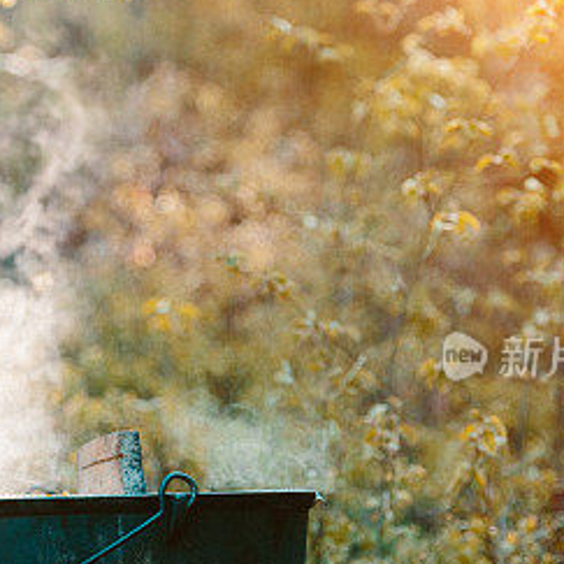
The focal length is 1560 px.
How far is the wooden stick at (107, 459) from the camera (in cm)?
356.8
